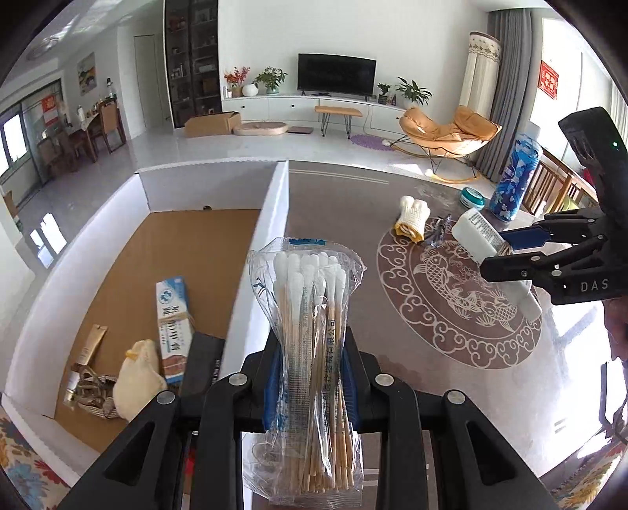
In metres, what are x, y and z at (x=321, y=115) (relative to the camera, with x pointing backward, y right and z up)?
(-2.388, 0.153, 1.807)

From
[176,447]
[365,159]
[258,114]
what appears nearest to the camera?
[176,447]

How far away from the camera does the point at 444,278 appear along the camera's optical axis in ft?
1.150

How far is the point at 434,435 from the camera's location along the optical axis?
0.201 feet

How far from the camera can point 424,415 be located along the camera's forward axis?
0.063 metres

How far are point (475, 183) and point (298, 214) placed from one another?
232.8 cm

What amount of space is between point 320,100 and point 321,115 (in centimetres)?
18.9

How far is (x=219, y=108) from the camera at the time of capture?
239.8 cm

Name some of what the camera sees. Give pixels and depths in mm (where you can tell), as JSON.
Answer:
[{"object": "small tube", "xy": [88, 353]}, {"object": "blue toothpaste carton", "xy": [170, 321], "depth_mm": 261}, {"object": "white cardboard box", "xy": [271, 235]}, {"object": "cream pouch", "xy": [135, 383]}]

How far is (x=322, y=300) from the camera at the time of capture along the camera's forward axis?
0.115m

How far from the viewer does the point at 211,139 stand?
2.277m

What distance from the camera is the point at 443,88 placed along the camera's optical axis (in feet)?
6.572

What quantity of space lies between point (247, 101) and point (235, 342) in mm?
3033

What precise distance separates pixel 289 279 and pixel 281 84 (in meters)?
3.129

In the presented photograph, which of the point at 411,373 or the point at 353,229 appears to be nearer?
the point at 411,373

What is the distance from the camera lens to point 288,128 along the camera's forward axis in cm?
241.8

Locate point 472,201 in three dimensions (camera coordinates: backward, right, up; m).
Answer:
(-0.492, 0.417, 0.180)

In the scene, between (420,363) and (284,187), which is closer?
(420,363)
